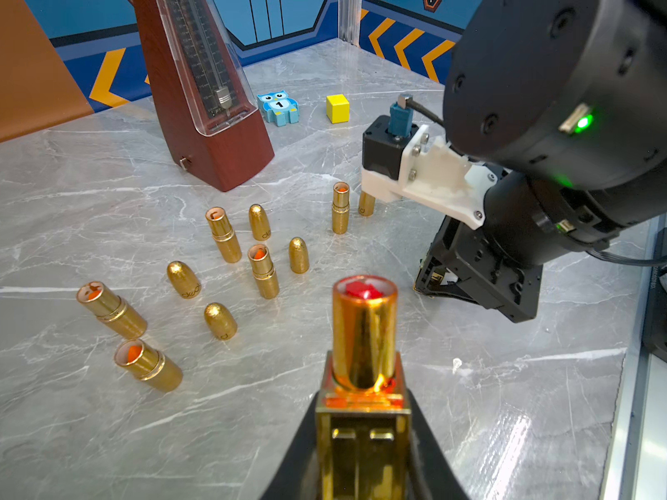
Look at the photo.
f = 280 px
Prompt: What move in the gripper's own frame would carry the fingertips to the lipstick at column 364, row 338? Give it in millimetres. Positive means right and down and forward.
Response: [+0, -39, -12]

